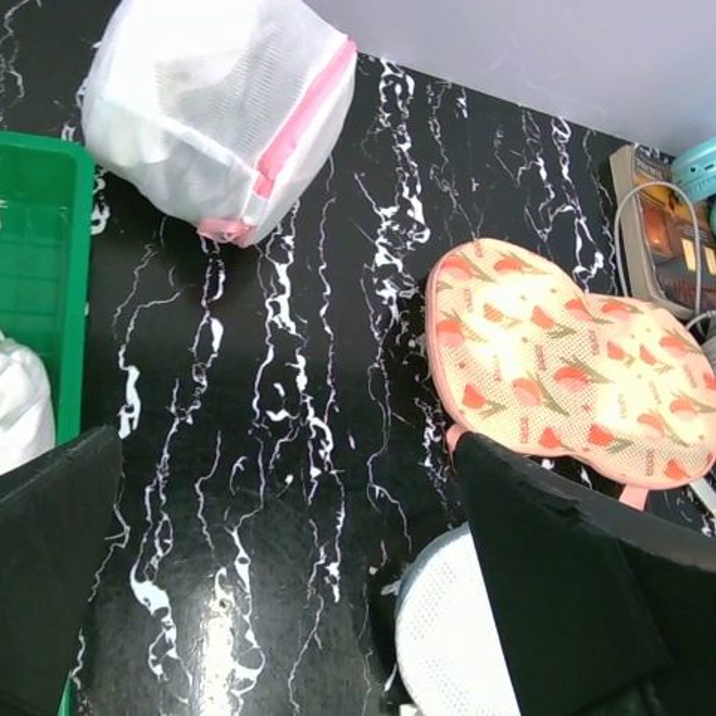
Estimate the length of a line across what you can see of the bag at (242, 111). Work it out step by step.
Real span ≈ 15.8 cm
Edges: (105, 30), (324, 161)
Apparent span = sqrt((324 - 105)^2 + (161 - 30)^2) = 255 px
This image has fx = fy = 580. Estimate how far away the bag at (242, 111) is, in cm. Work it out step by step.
Depth = focal length * real span / apparent span = 580 * 15.8 / 255 = 35.9 cm
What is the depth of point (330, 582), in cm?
41.0
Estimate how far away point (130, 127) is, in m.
0.378
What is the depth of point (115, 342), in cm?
41.5
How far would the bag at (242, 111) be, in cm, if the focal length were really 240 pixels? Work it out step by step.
Depth = focal length * real span / apparent span = 240 * 15.8 / 255 = 14.9 cm
